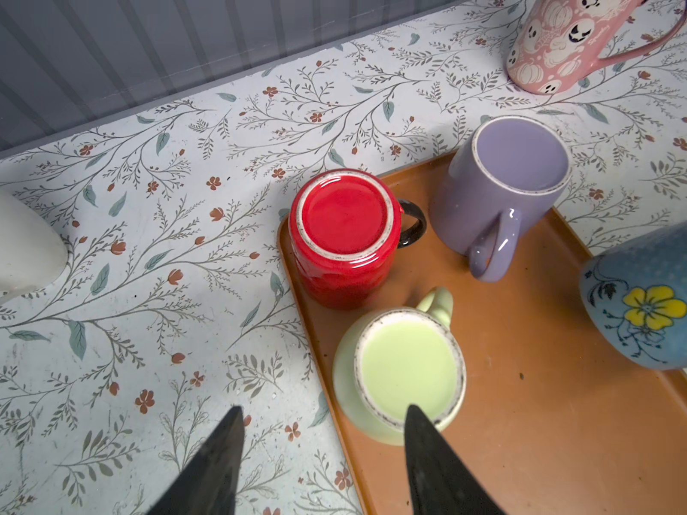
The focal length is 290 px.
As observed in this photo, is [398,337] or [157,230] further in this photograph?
[157,230]

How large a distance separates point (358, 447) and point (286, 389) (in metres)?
0.071

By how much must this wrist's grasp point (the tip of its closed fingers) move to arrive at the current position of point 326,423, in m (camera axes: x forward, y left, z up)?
(0.142, 0.007, -0.075)

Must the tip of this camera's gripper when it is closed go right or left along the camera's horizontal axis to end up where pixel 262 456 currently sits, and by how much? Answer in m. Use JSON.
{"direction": "left", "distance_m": 0.057}

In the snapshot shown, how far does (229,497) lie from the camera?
0.079m

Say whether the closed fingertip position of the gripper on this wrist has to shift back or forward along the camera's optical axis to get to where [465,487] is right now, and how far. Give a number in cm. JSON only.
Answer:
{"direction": "back", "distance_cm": 2.9}

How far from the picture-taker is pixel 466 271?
28.4 centimetres

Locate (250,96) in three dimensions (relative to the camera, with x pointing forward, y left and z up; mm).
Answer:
(371, 124, 198)

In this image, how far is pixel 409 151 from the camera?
343 millimetres

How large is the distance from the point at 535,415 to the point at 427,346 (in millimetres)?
152

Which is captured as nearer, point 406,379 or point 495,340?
point 406,379

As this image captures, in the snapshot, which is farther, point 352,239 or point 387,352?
point 352,239

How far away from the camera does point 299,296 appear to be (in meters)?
0.271

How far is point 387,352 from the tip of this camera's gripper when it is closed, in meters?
0.070

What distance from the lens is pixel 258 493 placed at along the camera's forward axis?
215mm

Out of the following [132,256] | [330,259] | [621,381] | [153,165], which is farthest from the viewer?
[153,165]

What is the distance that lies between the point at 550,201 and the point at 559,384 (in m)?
0.140

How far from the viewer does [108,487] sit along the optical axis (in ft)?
0.693

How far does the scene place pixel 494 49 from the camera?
413 mm

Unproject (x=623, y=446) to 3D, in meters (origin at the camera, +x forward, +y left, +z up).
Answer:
(0.235, -0.210, -0.133)

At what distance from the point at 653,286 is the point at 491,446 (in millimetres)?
146

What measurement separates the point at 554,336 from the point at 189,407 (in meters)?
0.317

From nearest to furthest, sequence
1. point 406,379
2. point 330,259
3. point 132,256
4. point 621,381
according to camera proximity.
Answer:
point 406,379 → point 330,259 → point 621,381 → point 132,256

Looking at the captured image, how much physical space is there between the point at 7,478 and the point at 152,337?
138 millimetres

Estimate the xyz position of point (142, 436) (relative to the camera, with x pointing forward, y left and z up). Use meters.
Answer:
(0.225, 0.166, -0.137)

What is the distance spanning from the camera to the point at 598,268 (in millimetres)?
220

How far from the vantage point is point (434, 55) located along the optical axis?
40.7 centimetres
